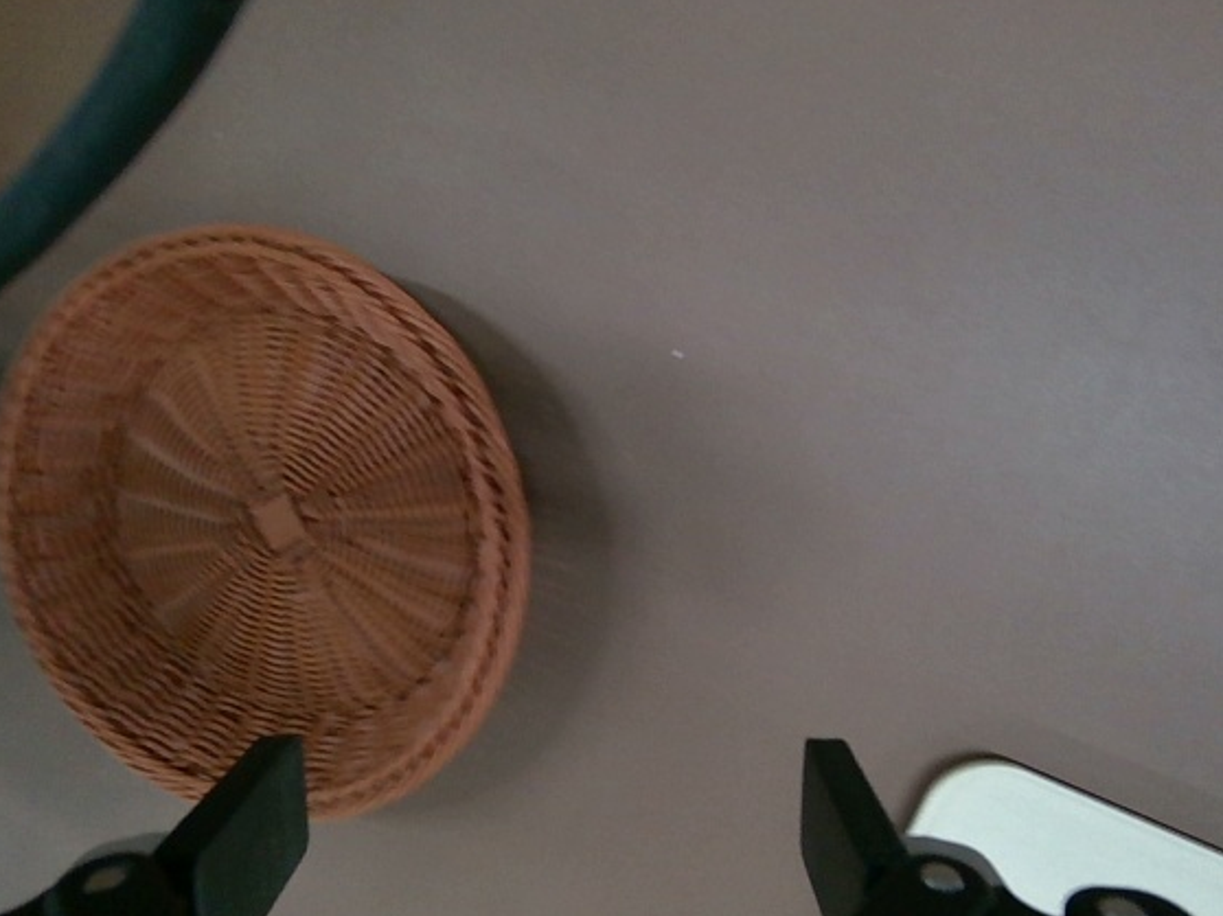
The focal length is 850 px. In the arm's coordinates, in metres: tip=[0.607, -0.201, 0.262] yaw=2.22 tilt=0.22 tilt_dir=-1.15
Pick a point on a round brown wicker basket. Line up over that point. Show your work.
Round brown wicker basket: at (259, 507)
Going straight down, the gripper lands at: (708, 521)
Error right in the picture ≈ -0.233 m
Error up in the picture ≈ 0.006 m
Picture right, in the arm's axes = (cos(yaw), sin(yaw)) = (cos(2.22), sin(2.22)) = (-0.605, 0.797)
Picture up, in the arm's axes = (-sin(yaw), cos(yaw)) = (-0.797, -0.605)
Move = error right · picture right + error up · picture up = -0.233 · (-0.605, 0.797) + 0.006 · (-0.797, -0.605) = (0.136, -0.189) m
Target = tip + move = (0.607, -0.201) + (0.136, -0.189) = (0.743, -0.390) m
Distance to move = √(0.136² + (-0.189)²) = 0.233 m
Already lined up (within 0.02 m)? 0.233 ≥ 0.02, so no
